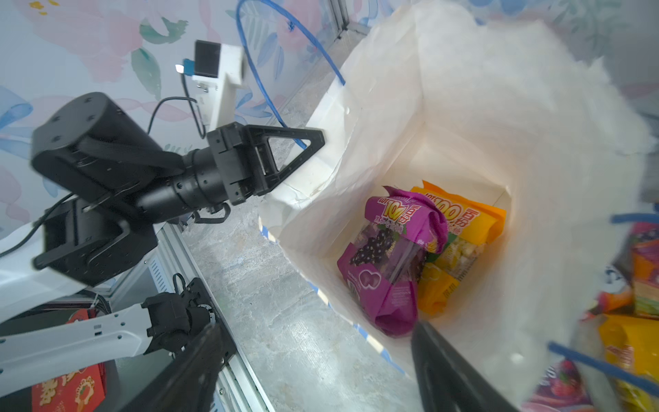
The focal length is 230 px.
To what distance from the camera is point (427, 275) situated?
323 mm

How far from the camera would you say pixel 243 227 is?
1.858ft

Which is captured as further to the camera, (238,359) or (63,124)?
(238,359)

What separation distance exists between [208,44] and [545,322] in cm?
33.0

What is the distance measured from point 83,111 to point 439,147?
18.36 inches

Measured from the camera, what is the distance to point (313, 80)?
2.054 feet

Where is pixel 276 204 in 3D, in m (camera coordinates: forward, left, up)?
(0.253, 0.039, 0.002)

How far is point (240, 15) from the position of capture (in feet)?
1.679

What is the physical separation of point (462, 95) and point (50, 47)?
1.963 feet

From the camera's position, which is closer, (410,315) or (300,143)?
(300,143)

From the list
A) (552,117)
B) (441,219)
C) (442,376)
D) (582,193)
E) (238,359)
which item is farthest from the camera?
(238,359)

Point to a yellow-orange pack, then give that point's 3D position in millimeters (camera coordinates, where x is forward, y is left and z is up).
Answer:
(463, 228), at (317, -210, -29)

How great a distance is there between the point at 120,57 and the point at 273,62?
0.333m

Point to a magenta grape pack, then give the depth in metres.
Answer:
(389,256), 0.291 metres

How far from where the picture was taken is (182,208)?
240 millimetres

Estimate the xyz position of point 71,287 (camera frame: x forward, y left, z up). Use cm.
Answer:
(22.3, 23.2, -7.3)

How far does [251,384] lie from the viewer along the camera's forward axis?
44.5cm

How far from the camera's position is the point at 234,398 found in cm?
44.8

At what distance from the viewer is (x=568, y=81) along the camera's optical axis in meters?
0.173
